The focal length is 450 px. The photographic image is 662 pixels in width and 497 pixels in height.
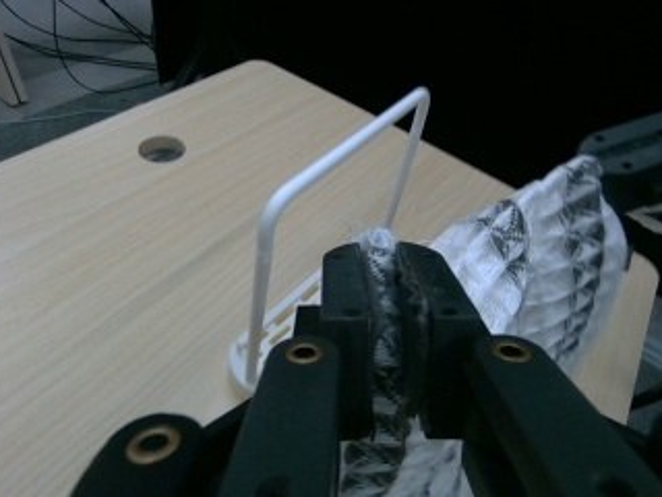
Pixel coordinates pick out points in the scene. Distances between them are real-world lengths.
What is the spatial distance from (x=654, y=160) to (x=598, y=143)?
17mm

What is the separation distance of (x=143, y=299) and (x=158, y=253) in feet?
0.16

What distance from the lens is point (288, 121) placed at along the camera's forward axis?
57.2cm

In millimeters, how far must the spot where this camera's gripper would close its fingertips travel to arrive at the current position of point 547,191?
71

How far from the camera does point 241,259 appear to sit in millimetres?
410

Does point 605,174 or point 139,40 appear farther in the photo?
point 139,40

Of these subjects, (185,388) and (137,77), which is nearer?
(185,388)

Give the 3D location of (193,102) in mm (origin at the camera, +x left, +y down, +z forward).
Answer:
(173, -184, 570)

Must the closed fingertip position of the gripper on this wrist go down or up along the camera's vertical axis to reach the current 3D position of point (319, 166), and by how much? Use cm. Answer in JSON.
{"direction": "up", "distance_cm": 4.4}

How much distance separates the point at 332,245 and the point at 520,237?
0.999 ft

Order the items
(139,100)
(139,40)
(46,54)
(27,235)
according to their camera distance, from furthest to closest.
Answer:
(139,40)
(46,54)
(139,100)
(27,235)

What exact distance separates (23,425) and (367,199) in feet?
1.16

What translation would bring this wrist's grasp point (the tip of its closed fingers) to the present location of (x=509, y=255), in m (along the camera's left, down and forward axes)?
(-0.041, -0.005, 0.021)

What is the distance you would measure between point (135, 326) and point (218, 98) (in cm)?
34.4

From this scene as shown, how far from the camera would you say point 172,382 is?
1.069ft

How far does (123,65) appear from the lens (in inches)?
70.32

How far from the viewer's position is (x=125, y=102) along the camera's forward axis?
1.62 m

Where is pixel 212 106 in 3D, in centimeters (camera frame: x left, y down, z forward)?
(14.9, -17.8, 56.9)

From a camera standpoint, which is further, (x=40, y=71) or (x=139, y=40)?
(x=139, y=40)

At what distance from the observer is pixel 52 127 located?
1.47 m

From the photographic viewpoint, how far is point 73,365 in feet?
1.06

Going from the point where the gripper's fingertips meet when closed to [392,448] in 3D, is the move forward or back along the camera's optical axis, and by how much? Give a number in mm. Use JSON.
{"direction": "back", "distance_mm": 25}

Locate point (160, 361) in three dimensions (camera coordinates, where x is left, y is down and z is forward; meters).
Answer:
(0.126, 0.083, 0.335)

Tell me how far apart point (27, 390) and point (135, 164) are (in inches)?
9.79

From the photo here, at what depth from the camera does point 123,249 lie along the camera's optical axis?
39.8 centimetres

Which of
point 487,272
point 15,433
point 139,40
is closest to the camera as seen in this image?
point 487,272

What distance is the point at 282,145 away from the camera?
53.5 centimetres
